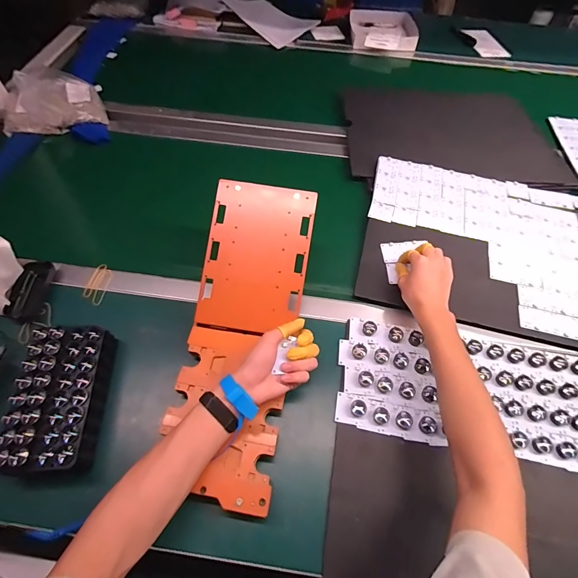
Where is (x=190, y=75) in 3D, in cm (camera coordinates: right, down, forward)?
(-34.3, -74.7, 119.9)

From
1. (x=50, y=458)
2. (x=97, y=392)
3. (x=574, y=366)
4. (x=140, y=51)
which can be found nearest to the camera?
(x=50, y=458)

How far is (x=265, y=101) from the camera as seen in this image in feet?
4.469

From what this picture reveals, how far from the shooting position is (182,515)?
1.398 feet

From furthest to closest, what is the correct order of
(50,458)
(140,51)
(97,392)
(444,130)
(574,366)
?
1. (140,51)
2. (444,130)
3. (574,366)
4. (97,392)
5. (50,458)

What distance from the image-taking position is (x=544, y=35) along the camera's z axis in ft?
5.949

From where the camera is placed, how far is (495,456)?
36.0 centimetres

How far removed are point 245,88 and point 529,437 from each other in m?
1.362

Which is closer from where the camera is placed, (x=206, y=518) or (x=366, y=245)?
(x=206, y=518)

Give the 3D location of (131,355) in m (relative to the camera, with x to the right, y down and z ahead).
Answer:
(-0.252, 0.106, 0.549)

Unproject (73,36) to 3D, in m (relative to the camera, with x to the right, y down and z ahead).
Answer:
(-0.656, -0.766, 1.043)

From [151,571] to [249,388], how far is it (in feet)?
1.136

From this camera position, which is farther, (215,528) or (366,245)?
(366,245)

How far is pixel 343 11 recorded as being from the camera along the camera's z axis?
3.671 ft

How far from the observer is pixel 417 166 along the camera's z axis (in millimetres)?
760

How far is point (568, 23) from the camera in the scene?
68.23 inches

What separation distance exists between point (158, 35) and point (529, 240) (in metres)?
1.203

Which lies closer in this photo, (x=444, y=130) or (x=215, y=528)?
(x=215, y=528)

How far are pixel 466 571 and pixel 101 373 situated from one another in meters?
0.484

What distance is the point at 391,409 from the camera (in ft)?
1.693

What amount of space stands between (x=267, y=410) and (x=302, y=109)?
1323 millimetres

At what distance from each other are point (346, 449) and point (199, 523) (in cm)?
21.3

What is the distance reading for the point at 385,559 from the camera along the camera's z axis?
42.5cm
